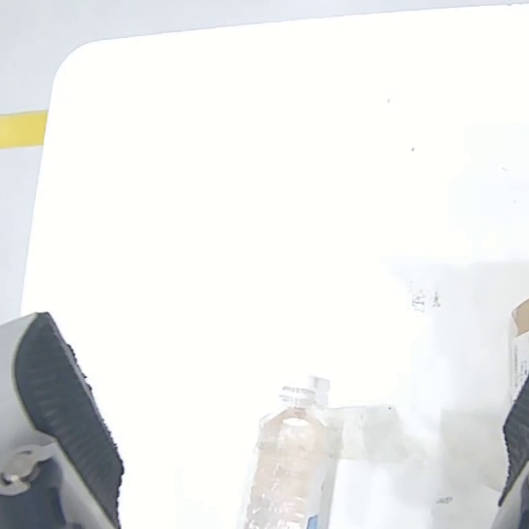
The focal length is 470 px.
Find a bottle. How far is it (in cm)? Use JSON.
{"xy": [283, 508], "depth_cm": 40.7}
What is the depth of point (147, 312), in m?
0.452
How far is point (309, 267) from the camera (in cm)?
42.6
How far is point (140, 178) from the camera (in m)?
0.469
